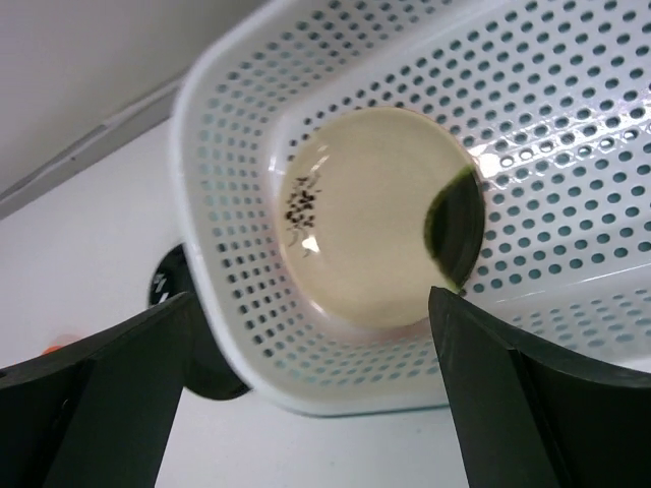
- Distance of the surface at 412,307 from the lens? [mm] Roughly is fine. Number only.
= 273
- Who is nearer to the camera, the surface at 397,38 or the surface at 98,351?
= surface at 98,351
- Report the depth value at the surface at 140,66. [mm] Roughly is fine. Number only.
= 364
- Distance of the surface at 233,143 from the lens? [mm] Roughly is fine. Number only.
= 299
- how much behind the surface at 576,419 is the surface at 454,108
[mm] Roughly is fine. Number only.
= 208
